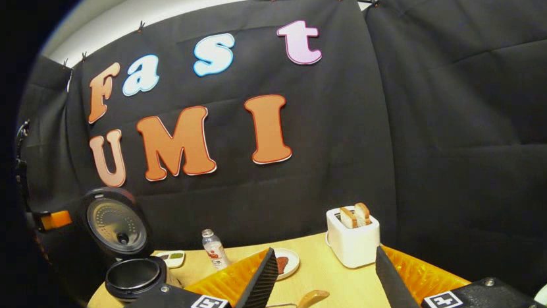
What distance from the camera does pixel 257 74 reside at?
85.8 cm

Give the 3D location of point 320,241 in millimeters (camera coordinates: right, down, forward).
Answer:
(178, 409, 773)

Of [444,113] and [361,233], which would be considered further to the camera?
[444,113]

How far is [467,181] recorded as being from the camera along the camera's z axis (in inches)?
19.31

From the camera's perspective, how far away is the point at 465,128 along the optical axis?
484 millimetres

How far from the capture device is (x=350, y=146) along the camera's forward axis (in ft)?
2.898

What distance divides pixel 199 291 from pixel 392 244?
1.161 meters

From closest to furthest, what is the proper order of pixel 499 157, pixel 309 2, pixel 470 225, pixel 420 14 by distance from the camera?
pixel 499 157 < pixel 470 225 < pixel 420 14 < pixel 309 2

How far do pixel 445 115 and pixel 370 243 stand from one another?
590 mm

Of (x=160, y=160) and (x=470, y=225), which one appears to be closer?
(x=470, y=225)

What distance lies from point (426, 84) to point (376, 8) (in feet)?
2.128

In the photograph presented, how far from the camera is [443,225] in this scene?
1.942ft

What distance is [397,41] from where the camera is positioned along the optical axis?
725 mm

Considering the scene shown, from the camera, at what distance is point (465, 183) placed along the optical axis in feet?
1.627

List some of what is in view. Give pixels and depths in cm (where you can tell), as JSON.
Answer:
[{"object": "white toaster", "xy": [351, 236], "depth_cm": 50.4}, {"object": "small bottle", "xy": [215, 249], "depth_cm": 62.4}, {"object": "small dish", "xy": [172, 258], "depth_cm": 77.9}, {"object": "bare inner pot", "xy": [134, 276]}]

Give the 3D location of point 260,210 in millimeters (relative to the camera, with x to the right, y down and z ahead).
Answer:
(-63, 275, 889)

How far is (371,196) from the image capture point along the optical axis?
0.894 metres

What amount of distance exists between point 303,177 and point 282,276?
474 millimetres
